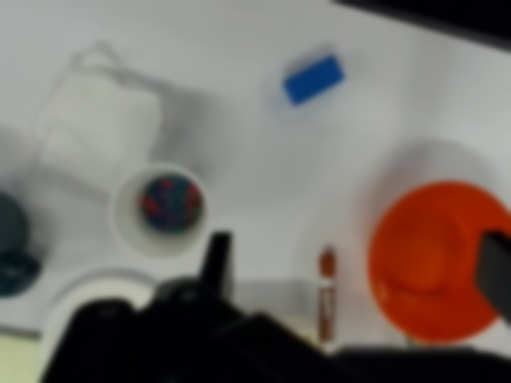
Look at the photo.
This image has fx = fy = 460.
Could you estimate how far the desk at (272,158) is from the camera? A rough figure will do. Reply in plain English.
The distance from the camera to the desk at (272,158) is 52 cm.
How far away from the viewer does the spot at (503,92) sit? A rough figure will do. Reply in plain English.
From the viewpoint of this photo, the spot at (503,92) is 53 cm away.
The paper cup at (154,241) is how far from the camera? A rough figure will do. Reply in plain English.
The paper cup at (154,241) appears at a camera distance of 48 cm.
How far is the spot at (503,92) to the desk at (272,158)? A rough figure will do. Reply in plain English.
distance from the spot at (503,92) to the desk at (272,158) is roughly 28 cm
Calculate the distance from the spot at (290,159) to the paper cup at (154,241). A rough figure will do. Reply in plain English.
Taking depth into account, the spot at (290,159) and the paper cup at (154,241) are 18 cm apart.
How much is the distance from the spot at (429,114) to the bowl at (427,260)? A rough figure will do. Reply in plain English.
A string stretched from the spot at (429,114) to the bowl at (427,260) would measure 17 cm.
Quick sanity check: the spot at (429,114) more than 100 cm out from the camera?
no
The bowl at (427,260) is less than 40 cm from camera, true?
no
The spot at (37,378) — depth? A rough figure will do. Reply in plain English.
The spot at (37,378) appears at a camera distance of 53 cm.
